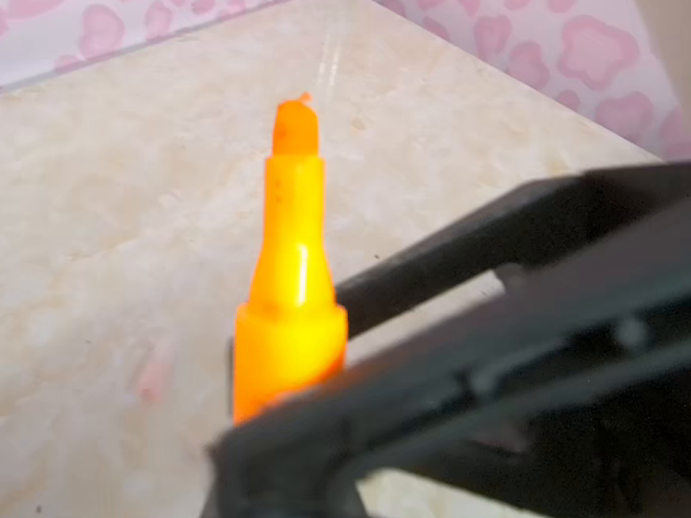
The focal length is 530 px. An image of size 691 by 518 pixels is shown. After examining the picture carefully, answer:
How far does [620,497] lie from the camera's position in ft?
0.383

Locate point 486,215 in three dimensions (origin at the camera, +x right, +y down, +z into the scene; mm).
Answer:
(28, -9, 114)

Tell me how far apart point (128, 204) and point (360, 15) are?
17.95 inches

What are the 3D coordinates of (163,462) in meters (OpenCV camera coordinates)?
(-0.108, 0.110, 0.312)

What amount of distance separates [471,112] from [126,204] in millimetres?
392

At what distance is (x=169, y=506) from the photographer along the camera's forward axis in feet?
0.981

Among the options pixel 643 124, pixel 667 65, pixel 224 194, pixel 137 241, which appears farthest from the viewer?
pixel 643 124

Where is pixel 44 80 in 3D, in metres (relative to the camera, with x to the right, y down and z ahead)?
(-0.328, -0.181, 0.528)

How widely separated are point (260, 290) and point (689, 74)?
8.9cm

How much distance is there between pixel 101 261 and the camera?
15.22 inches

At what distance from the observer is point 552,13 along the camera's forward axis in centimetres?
67.8

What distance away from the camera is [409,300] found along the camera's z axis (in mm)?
110

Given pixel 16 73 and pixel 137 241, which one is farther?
pixel 16 73

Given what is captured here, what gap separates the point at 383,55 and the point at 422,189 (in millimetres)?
235

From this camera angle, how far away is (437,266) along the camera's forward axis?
111mm

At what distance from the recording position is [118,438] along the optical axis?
31.4 cm

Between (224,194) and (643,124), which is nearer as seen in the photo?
(224,194)

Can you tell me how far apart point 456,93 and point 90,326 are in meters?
0.470

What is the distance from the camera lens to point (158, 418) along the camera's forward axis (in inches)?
12.84

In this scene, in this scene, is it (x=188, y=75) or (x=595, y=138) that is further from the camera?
(x=595, y=138)

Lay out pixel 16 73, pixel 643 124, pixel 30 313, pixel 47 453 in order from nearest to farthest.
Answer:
pixel 47 453 → pixel 30 313 → pixel 16 73 → pixel 643 124

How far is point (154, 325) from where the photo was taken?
36.4cm

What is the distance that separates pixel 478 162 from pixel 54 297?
409 mm
